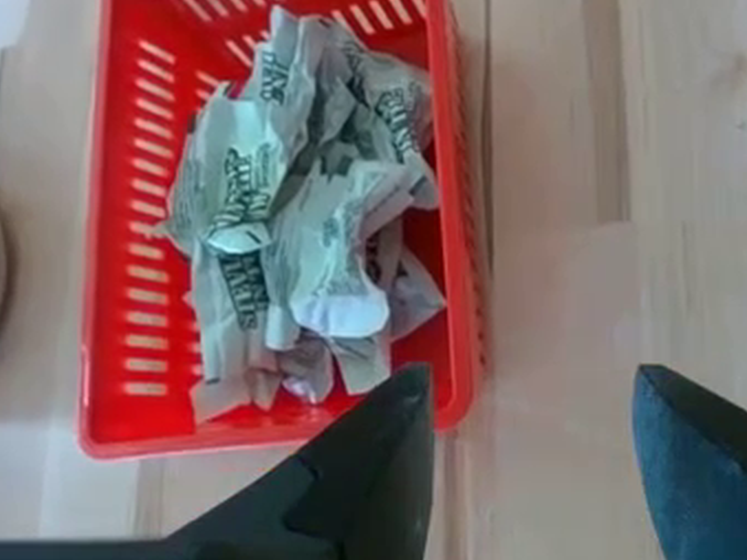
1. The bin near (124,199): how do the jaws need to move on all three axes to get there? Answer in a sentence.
The gripper-frame move from the fingertips to the bin near (124,199) is 0.116 m to the left, 0.002 m up and 0.113 m forward.
